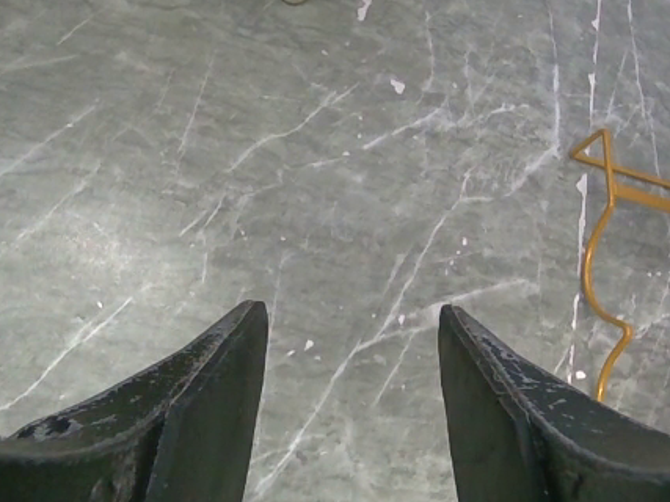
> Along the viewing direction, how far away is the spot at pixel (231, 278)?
about 38.5 cm
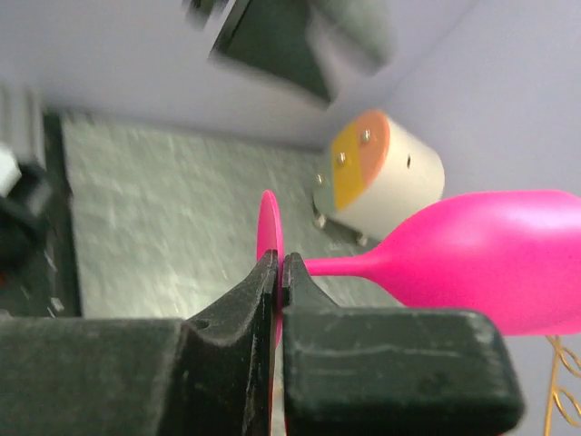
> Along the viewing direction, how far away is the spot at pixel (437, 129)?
about 83.1 cm
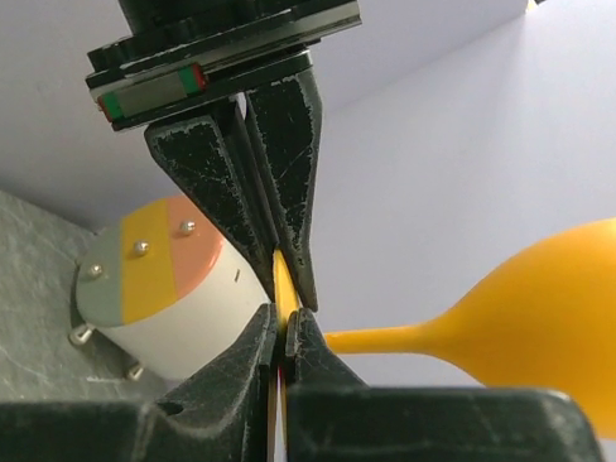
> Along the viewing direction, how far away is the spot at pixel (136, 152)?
about 79.6 cm
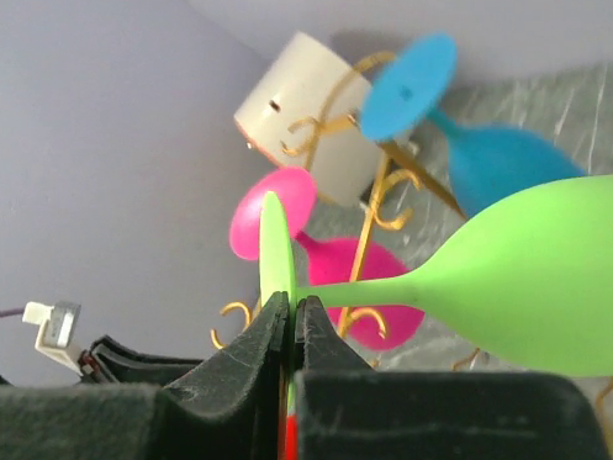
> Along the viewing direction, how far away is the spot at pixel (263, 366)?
about 8.7 cm
